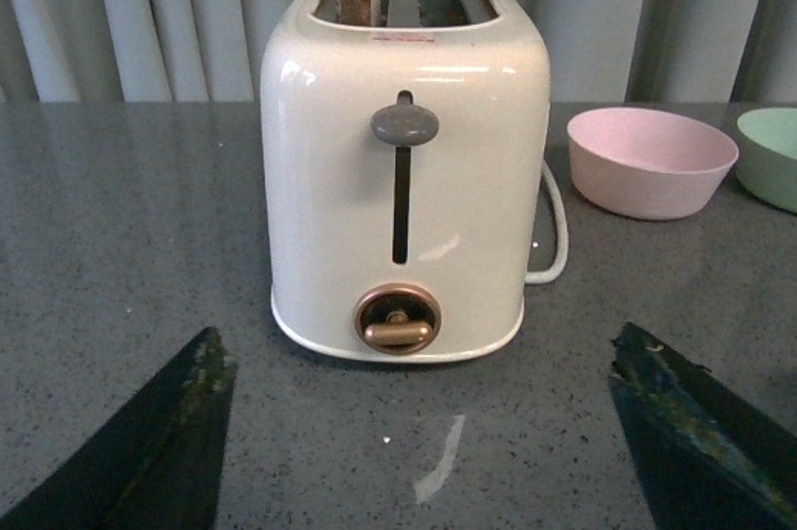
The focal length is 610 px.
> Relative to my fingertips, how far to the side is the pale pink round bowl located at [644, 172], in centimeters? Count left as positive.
-18.2
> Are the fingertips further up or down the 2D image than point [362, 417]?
Up.
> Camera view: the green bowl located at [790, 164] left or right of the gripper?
right
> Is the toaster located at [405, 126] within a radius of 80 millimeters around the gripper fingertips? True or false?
False.
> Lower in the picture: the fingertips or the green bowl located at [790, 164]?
The fingertips.
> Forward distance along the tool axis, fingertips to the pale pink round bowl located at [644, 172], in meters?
0.277
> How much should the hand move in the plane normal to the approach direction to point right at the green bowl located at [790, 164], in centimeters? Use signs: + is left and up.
(-29.3, -11.5)
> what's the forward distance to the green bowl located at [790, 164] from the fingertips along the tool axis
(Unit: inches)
11.7
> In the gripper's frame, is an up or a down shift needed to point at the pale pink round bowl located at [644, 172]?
down
